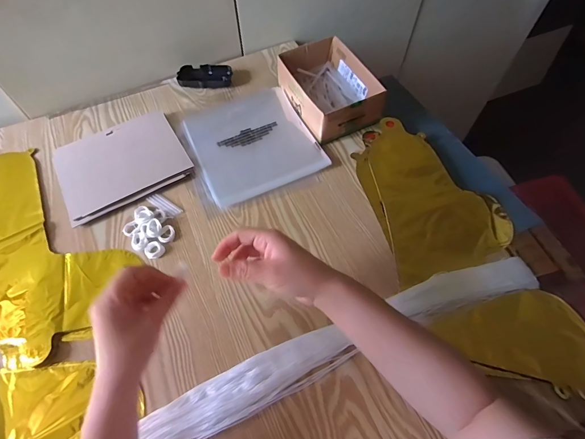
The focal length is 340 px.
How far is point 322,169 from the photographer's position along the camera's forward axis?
581 mm

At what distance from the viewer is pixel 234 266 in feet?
1.043

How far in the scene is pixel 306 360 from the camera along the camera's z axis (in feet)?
1.381

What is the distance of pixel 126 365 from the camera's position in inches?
11.42

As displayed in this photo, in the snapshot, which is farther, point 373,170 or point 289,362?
point 373,170

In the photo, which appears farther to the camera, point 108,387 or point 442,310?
point 442,310

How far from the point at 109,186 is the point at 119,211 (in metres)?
0.053

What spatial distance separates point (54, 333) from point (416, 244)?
52.8cm

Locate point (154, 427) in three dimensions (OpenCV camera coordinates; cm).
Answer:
(-15.8, 23.8, 37.4)

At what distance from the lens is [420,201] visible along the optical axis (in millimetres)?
555

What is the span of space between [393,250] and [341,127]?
0.761 ft

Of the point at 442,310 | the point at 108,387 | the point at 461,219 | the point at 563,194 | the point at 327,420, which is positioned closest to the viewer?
the point at 108,387

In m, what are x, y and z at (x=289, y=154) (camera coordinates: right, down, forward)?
(-0.007, -0.115, 0.591)

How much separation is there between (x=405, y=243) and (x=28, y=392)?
54.5 cm

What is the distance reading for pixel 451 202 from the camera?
55.0 centimetres

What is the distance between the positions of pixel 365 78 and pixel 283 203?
0.277 m

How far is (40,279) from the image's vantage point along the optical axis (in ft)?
1.564

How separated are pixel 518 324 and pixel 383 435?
0.228 metres

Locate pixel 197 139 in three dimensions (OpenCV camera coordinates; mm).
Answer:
(-174, -146, 603)

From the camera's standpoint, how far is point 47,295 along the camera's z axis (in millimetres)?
466

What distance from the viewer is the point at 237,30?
0.710m

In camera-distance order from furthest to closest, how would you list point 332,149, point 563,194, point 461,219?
point 563,194, point 332,149, point 461,219

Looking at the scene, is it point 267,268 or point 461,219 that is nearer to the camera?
point 267,268
